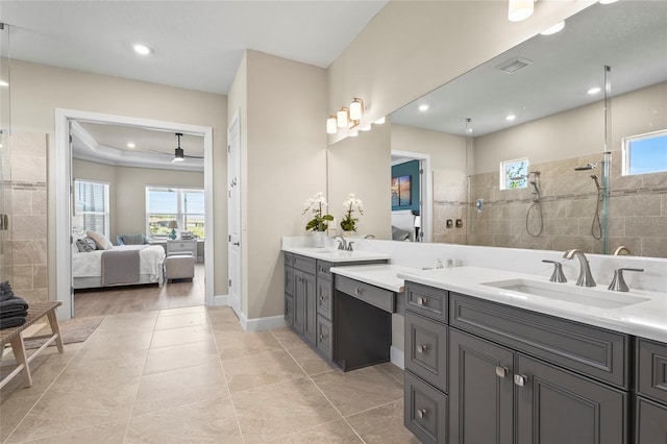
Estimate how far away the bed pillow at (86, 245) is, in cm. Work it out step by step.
Opposite edges: (76, 245), (96, 245)
True size ~ 33.3 cm
Apparent size = 96 - 76 = 20 px
Focal length ~ 320 px
Depth = focal length * true size / apparent size = 320 * 33.3 / 20 = 532.8 cm
